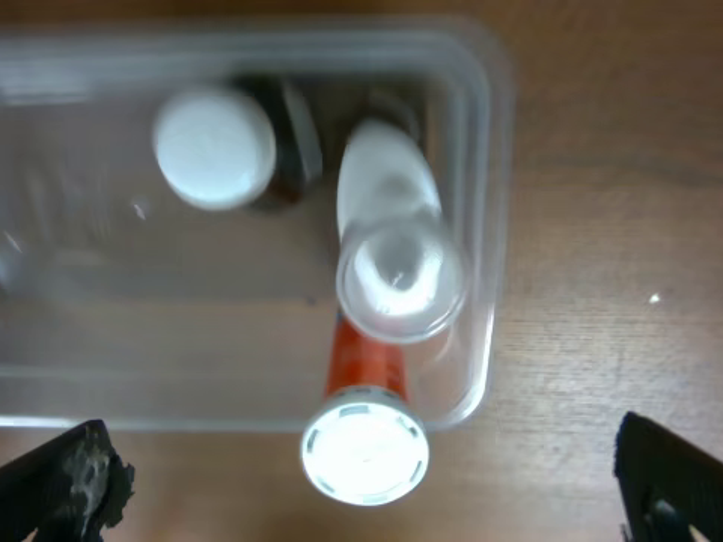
Input: How far away from the viewer does the point at (372, 243) sit? In inches, please.
Output: 4.3 inches
Input: Can you tell how far the point at (674, 167) is from the camera? In inches, please.
Output: 9.4 inches
Input: Guess how far the point at (152, 496) is from the lens. In inches, please.
Output: 12.7 inches
Input: how far is it the point at (210, 143) to the point at (410, 465)
In inches, please.
Output: 4.0 inches
Input: Estimate the camera's range to the point at (410, 465). In inches, please.
Output: 5.1 inches
Input: Who is nearer to the camera, the point at (210, 143) or the point at (660, 422)?
Output: The point at (210, 143)
